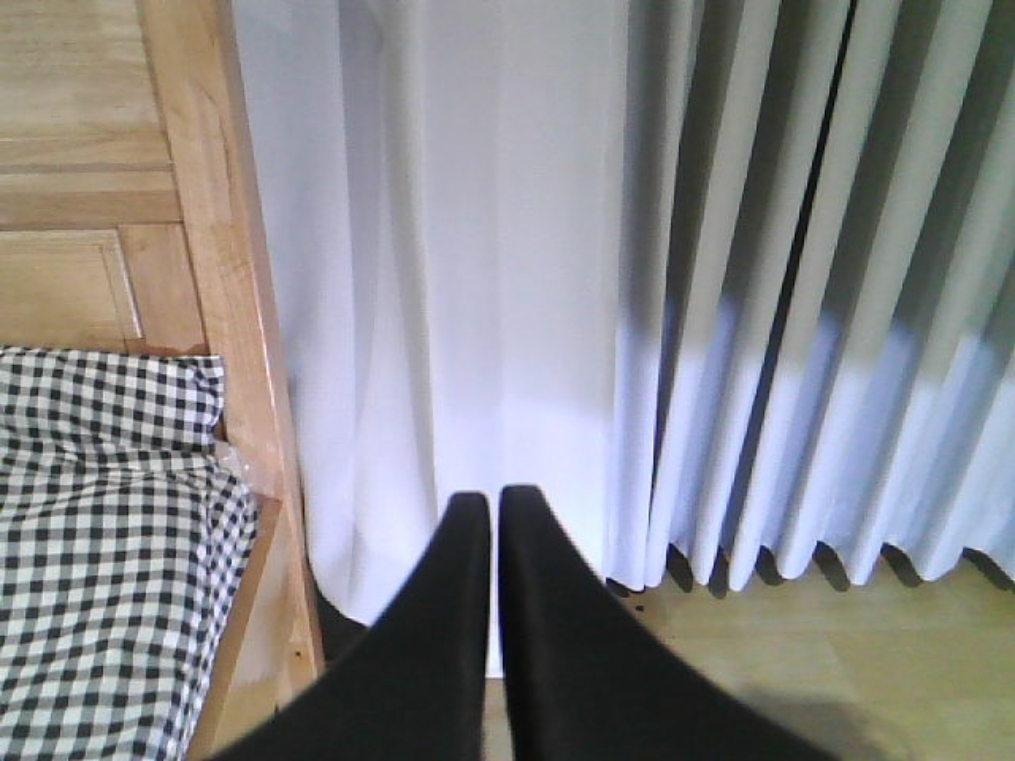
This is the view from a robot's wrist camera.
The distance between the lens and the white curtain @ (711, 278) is 105.1 cm.
